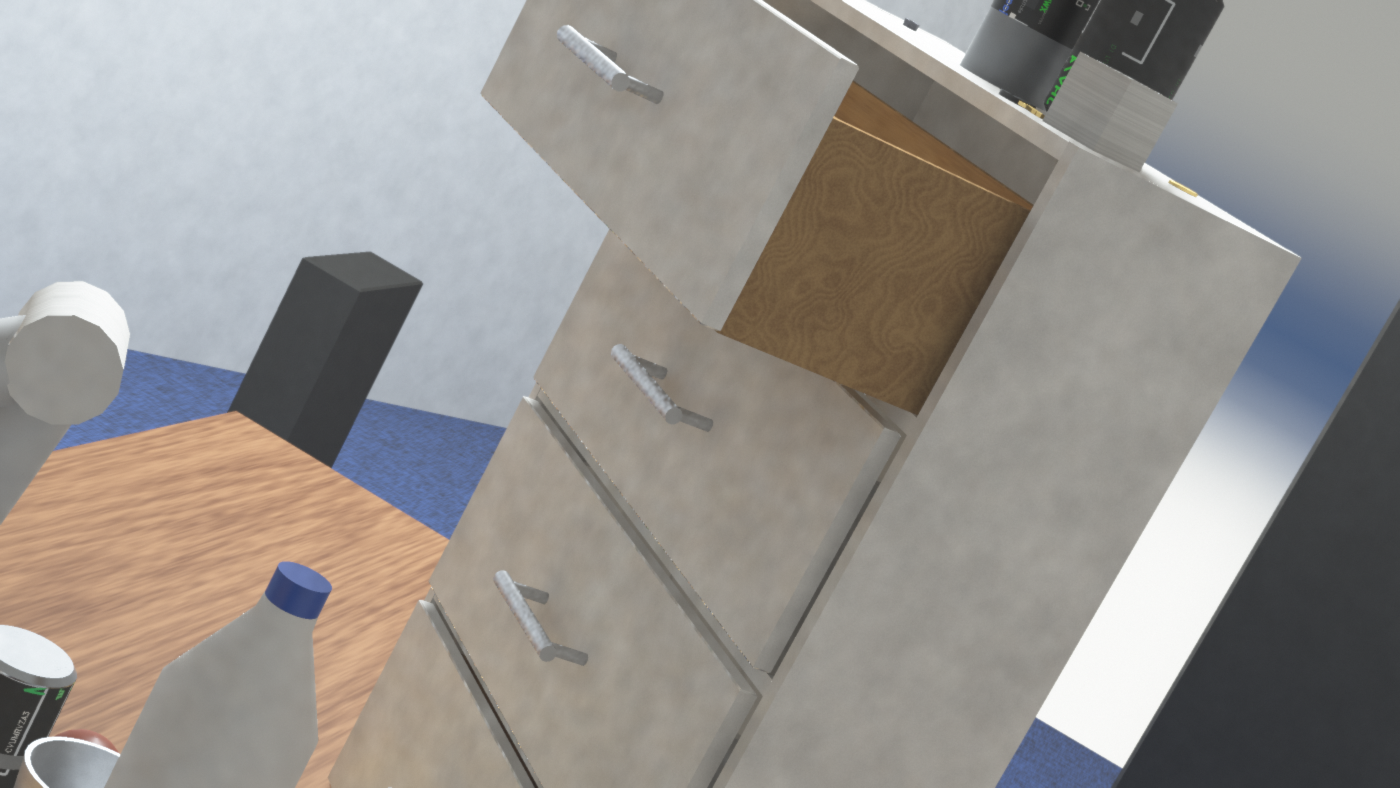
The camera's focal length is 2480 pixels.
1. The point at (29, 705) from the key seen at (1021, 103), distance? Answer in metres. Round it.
about 0.7 meters
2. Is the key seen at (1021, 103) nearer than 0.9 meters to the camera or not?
no
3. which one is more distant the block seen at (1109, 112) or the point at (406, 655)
the point at (406, 655)
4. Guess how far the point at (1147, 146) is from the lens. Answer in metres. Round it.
about 1.4 meters
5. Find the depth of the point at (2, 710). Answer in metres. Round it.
about 1.5 meters
